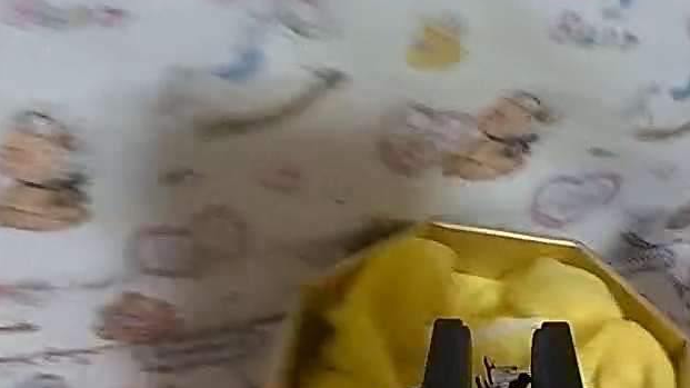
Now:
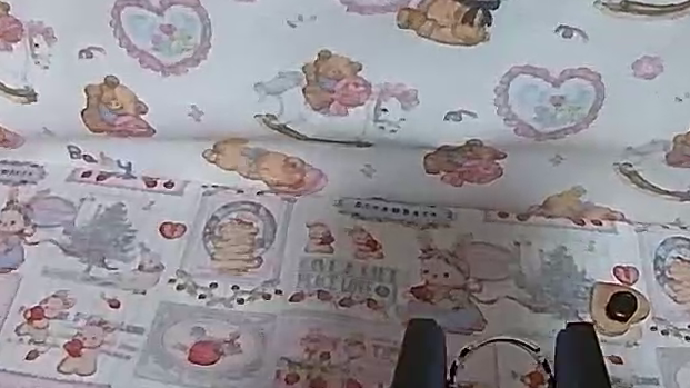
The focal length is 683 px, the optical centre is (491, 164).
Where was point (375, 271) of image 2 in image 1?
out of view
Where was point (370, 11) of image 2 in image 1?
out of view
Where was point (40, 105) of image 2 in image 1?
out of view
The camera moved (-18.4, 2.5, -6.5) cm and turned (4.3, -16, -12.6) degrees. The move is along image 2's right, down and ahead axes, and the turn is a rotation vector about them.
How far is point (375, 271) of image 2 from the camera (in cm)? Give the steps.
Match in image 1: out of view, so can't triangulate
Depth by eye: about 23.7 cm
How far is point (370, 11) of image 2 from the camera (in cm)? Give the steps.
Match in image 1: out of view, so can't triangulate
Depth by eye: about 20.2 cm
